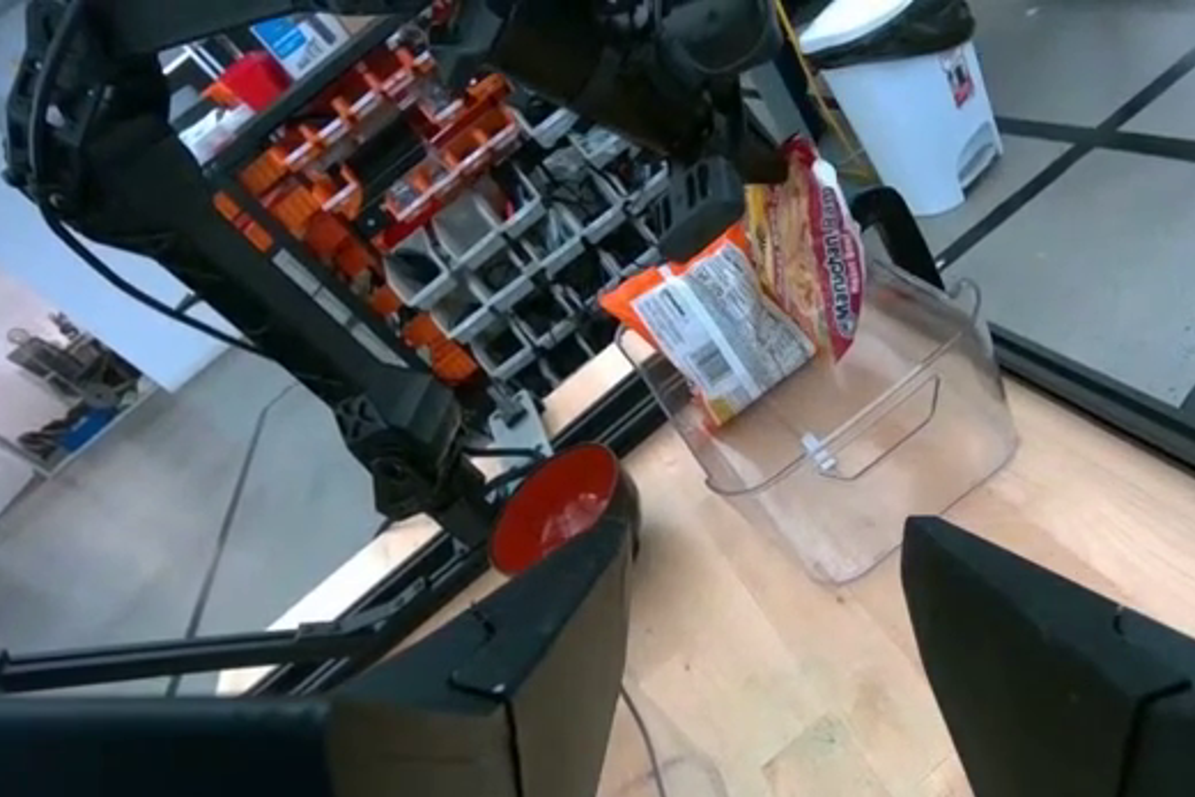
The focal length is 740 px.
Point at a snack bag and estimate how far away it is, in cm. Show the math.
Location: (805, 233)
Edge pixels: (786, 184), (843, 354)
Size in pixels = √((843 − 786)² + (354 − 184)²) = 179 px
Physical size ≈ 11.3 cm
Distance from the camera = focal length × physical size ÷ size in pixels = 740 × 11.3 ÷ 179 = 46.7 cm
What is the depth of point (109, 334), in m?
4.576
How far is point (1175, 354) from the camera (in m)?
1.407
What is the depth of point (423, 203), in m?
1.982
